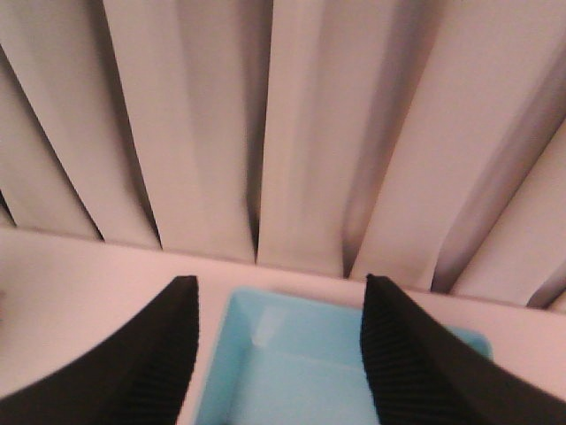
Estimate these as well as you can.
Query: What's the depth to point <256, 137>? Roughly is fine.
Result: approximately 42 cm
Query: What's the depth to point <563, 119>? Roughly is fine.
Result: approximately 35 cm
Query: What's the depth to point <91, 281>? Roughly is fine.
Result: approximately 54 cm
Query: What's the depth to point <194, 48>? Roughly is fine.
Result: approximately 32 cm
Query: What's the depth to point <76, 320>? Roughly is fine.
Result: approximately 50 cm
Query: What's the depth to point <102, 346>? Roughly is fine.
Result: approximately 8 cm
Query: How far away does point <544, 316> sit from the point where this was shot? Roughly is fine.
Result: approximately 52 cm
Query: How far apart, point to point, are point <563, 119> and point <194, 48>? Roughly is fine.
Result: approximately 30 cm
